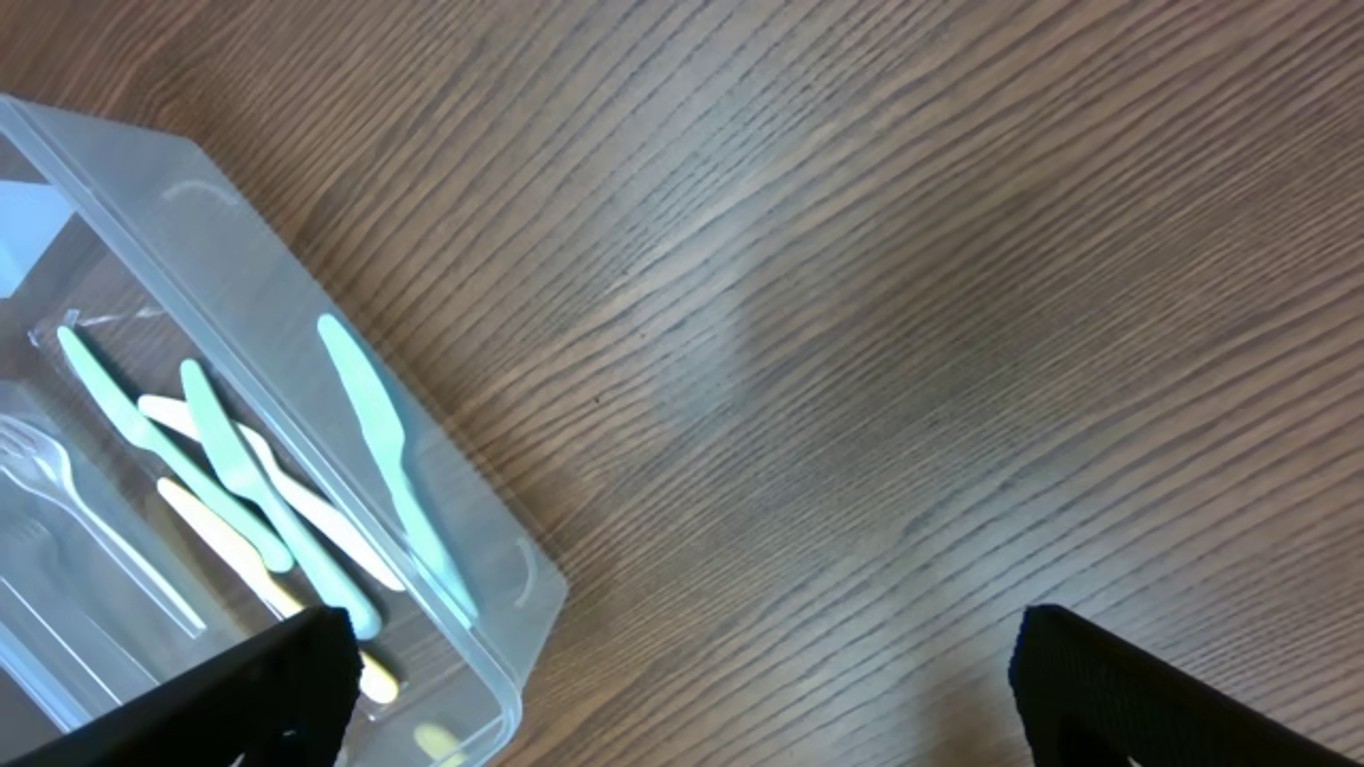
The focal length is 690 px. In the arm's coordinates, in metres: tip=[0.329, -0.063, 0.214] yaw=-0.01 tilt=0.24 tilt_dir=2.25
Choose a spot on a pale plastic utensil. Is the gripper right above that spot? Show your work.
Pale plastic utensil: at (167, 412)
Spot straight below the gripper: (755, 340)
Offset right in the picture ≈ -0.311 m
Offset up in the picture ≈ -0.048 m
Picture right, in the arm's axes = (cos(yaw), sin(yaw)) = (cos(-0.01), sin(-0.01)) = (1.000, -0.010)
Picture up, in the arm's axes = (-sin(yaw), cos(yaw)) = (0.010, 1.000)
Move = offset right * picture right + offset up * picture up = -0.311 * (1.000, -0.010) + (-0.048) * (0.010, 1.000) = (-0.311, -0.045) m
Goal = tip + move = (0.329, -0.063) + (-0.311, -0.045) = (0.018, -0.108) m
Length of the move = sqrt((-0.311)^2 + (-0.045)^2) = 0.314 m
Lined up (within 0.02 m)? 0.314 >= 0.02, so no
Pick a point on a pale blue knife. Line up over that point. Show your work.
Pale blue knife: at (244, 478)
Spot straight below the gripper: (755, 340)
Offset right in the picture ≈ -0.267 m
Offset up in the picture ≈ -0.081 m
Picture right, in the arm's axes = (cos(yaw), sin(yaw)) = (cos(-0.01), sin(-0.01)) = (1.000, -0.010)
Picture up, in the arm's axes = (-sin(yaw), cos(yaw)) = (0.010, 1.000)
Move = offset right * picture right + offset up * picture up = -0.267 * (1.000, -0.010) + (-0.081) * (0.010, 1.000) = (-0.268, -0.078) m
Goal = tip + move = (0.329, -0.063) + (-0.268, -0.078) = (0.061, -0.141) m
Length of the move = sqrt((-0.268)^2 + (-0.078)^2) = 0.279 m
Already lined up (within 0.02 m)? 0.279 >= 0.02, so no
